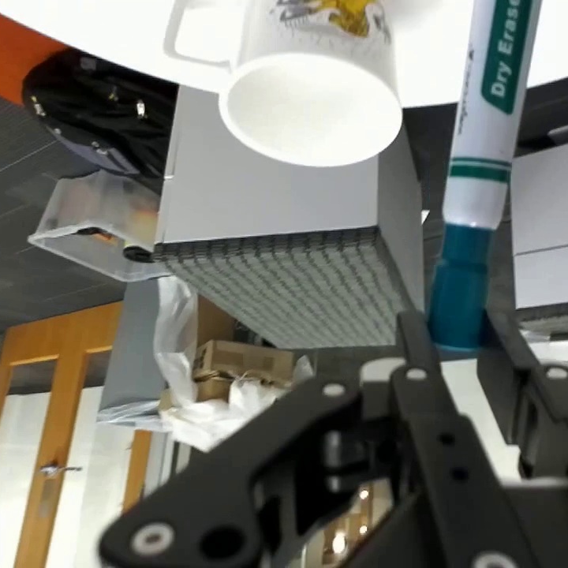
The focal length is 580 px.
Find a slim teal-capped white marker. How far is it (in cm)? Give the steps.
Position in the image: (480, 218)
Edge pixels: (449, 167), (509, 176)
Apparent size = √((509 − 449)² + (176 − 167)²) = 61 px
True size ≈ 1.6 cm
Depth = focal length × true size / apparent size = 580 × 1.6 / 61 = 15.2 cm
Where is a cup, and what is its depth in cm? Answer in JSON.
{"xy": [308, 93], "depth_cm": 31.8}
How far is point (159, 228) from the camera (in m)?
1.21
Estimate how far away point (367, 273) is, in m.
1.22
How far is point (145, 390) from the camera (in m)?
2.64
